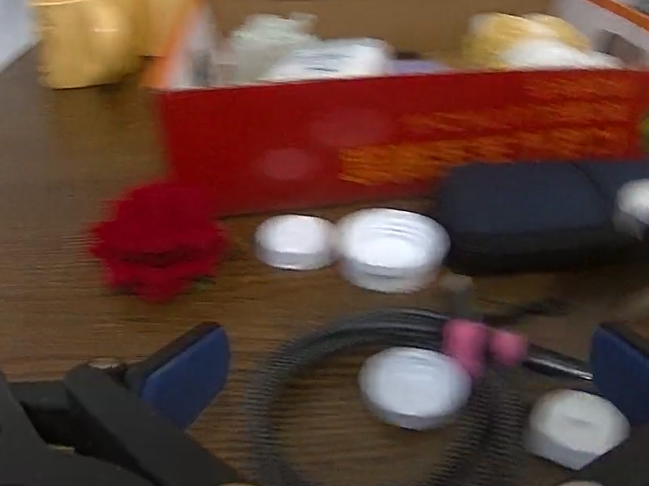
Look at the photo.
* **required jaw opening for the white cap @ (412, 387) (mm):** 37
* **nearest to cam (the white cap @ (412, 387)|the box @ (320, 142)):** white cap
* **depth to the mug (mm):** 405
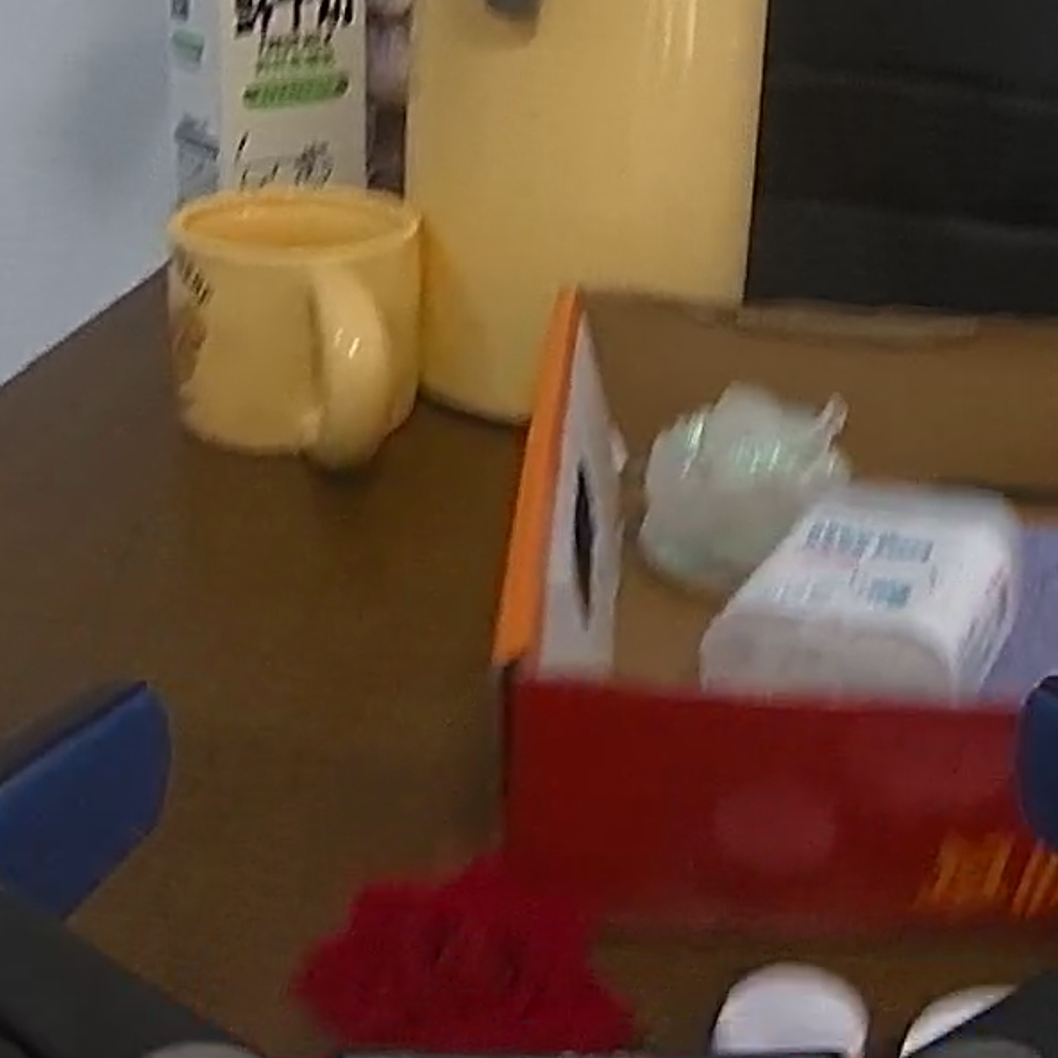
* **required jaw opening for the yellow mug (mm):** 91
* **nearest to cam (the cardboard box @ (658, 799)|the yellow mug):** cardboard box
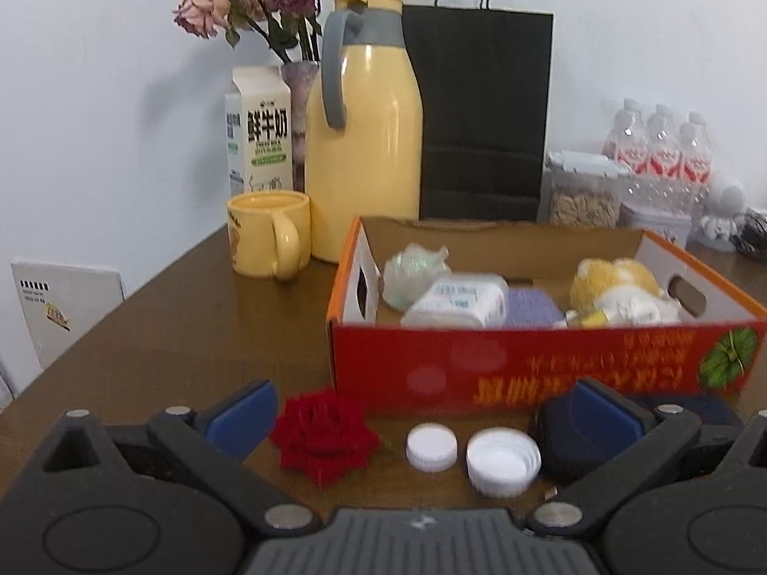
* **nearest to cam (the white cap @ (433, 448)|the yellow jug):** white cap
